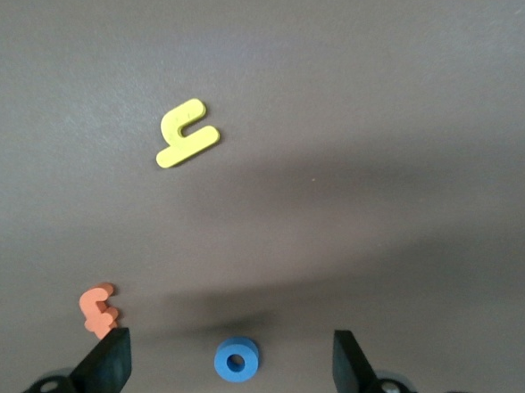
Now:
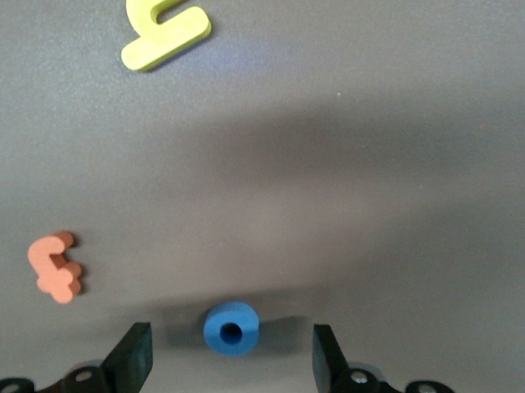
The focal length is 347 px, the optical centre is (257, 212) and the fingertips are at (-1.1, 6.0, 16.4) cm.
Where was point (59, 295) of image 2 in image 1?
[101, 333]
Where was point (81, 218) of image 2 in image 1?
[120, 273]
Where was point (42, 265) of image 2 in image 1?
[89, 310]
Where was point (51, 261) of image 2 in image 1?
[96, 307]
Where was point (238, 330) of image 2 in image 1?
[241, 360]
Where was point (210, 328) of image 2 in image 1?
[219, 358]
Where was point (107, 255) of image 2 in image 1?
[139, 300]
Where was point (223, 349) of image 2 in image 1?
[229, 376]
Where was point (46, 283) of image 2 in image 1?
[92, 324]
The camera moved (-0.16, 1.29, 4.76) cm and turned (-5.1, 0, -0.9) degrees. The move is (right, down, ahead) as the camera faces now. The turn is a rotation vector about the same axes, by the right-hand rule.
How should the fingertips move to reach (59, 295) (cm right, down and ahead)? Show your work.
Same point in image 1: (101, 333)
Lens distortion: small
Without the rotation = (101, 333) rotated by (5.1, 0, 0.9) degrees = (103, 297)
Parallax in x = 103 - 59 = 44 px
Pixels from centre = 103 - 257 = -154 px
Depth = (focal length × move right - pixels from centre × move ahead) / parallax = (347 × (-0.16) - (-154) × 4.76) / 44 = (-55.52 - (-733.04)) / 44 = 677.52 / 44 = 15.4 cm
Right of the camera = (x - centre x) × depth / focal length = (59 - 257) × 15.4 / 347 = -8.8 cm
Down from the camera = (y - centre y) × depth / focal length = (295 - 212) × 15.4 / 347 = 3.7 cm
Offset = (right, down, depth) - fingertips = (-8.8, 3.7, 15.4) - (-1.1, 6.0, 16.4) = (-7.7, -2.3, -1.0) cm
Between the fingers? no
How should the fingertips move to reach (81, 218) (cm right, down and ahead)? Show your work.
Same point in image 1: (120, 273)
Lens distortion: small
Without the rotation = (120, 273) rotated by (5.1, 0, 0.9) degrees = (121, 239)
Parallax in x = 121 - 81 = 40 px
Pixels from centre = 121 - 257 = -136 px
Depth = (focal length × move right - pixels from centre × move ahead) / parallax = (347 × (-0.16) - (-136) × 4.76) / 40 = (-55.52 - (-647.36)) / 40 = 591.84 / 40 = 14.8 cm
Right of the camera = (x - centre x) × depth / focal length = (81 - 257) × 14.8 / 347 = -7.5 cm
Down from the camera = (y - centre y) × depth / focal length = (218 - 212) × 14.8 / 347 = 0.3 cm
Offset = (right, down, depth) - fingertips = (-7.5, 0.3, 14.8) - (-1.1, 6.0, 16.4) = (-6.4, -5.7, -1.6) cm
Between the fingers? no
